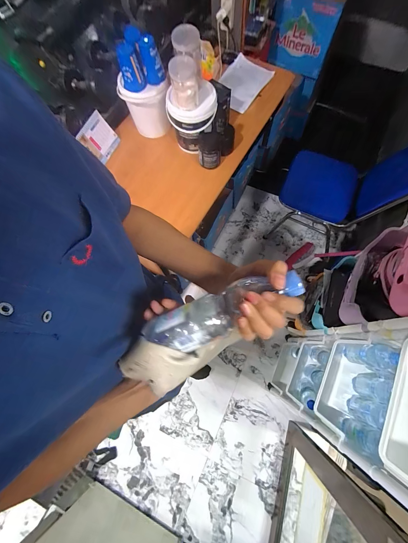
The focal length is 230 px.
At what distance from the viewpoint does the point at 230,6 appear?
1.25 metres

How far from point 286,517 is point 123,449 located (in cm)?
108.2

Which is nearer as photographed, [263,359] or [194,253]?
[194,253]

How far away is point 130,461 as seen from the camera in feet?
4.91

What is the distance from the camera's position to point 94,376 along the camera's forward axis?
327mm

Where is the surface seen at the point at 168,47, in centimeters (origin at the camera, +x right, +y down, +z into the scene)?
(-20.8, -132.7, 141.3)

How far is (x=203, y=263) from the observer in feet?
1.28

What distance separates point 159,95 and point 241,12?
2.867ft

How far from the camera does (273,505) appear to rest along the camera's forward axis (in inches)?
55.18

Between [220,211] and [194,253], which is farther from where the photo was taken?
[220,211]

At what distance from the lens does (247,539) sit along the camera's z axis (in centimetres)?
136.5

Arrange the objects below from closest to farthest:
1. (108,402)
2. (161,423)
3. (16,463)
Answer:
(16,463) < (108,402) < (161,423)

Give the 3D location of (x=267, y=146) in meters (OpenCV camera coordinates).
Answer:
(0.521, -1.021, 1.906)

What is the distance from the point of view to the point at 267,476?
1417 millimetres

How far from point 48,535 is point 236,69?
2665 millimetres

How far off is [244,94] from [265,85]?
0.418ft

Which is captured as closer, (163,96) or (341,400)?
(341,400)

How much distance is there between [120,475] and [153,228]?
5.832 feet

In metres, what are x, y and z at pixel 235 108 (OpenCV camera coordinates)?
(0.174, -0.891, 1.287)

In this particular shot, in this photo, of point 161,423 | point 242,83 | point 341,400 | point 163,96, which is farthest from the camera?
point 161,423

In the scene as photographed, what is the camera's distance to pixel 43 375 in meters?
0.25

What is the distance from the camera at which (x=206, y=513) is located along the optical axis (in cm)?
139.6

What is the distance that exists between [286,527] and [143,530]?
32.85 inches
